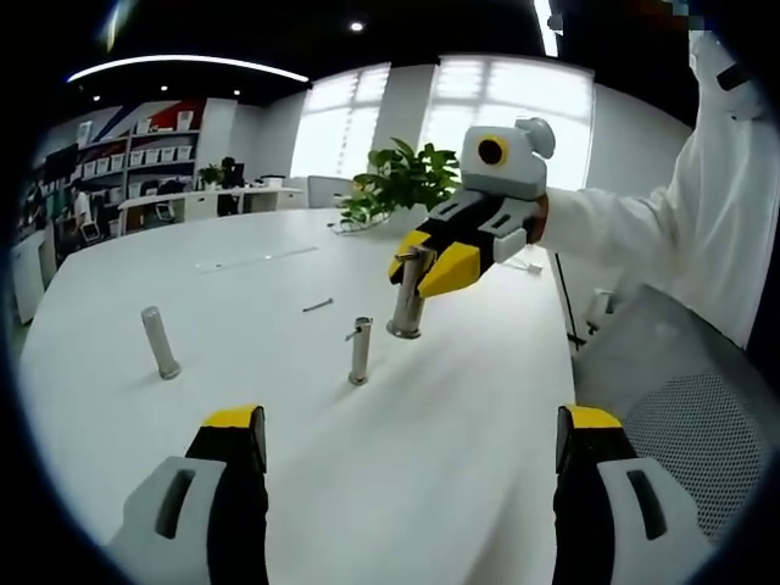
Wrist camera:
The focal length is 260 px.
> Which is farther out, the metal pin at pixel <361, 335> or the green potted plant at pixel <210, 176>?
The green potted plant.
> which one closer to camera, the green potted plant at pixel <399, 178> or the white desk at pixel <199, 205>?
The green potted plant.
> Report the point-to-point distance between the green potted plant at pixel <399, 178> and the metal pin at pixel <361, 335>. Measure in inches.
30.0 in.
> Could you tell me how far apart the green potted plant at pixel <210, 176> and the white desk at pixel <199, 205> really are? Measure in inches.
27.3 in.
